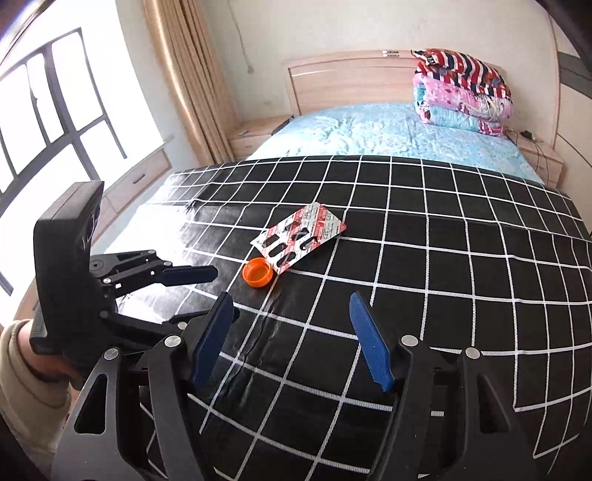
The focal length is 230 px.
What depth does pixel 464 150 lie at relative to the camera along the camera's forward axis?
0.77 meters

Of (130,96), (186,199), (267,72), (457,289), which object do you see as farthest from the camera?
(267,72)

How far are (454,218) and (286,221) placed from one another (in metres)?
0.19

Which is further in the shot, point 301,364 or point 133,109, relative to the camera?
point 133,109

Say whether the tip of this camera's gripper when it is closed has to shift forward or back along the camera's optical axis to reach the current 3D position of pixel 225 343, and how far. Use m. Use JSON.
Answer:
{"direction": "forward", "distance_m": 0.048}

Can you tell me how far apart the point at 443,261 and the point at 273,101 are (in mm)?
1920

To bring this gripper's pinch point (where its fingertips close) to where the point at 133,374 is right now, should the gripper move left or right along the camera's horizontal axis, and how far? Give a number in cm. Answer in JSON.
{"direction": "left", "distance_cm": 5.9}

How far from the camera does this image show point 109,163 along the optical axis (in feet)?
4.55

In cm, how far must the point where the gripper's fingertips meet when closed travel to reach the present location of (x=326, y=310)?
5.8

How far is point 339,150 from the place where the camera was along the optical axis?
3.133 ft

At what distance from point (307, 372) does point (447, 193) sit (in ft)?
0.81

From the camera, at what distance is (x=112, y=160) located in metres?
1.41

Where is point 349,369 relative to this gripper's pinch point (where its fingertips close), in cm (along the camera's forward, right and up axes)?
(1.2, 3.6, -5.3)

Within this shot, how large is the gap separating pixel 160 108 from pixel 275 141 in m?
0.88

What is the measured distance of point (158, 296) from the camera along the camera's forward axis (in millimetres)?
233

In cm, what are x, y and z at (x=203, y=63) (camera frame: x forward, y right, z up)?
(124.1, -71.2, 137.9)

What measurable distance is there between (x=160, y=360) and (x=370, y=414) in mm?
132

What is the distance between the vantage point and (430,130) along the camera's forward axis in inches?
37.57

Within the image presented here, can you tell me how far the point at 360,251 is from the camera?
0.688 ft

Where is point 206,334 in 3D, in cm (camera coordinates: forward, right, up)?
(7.8, -3.5, -3.5)

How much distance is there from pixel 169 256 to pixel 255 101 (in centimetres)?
189.0

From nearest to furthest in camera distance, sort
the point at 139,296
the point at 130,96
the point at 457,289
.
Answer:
the point at 457,289 → the point at 139,296 → the point at 130,96

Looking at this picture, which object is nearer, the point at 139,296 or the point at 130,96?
the point at 139,296

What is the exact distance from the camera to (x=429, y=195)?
23.3 centimetres

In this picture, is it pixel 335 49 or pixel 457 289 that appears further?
pixel 335 49

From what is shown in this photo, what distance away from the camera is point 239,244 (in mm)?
260

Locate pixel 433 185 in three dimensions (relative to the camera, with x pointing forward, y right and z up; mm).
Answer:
(242, 172, 72)
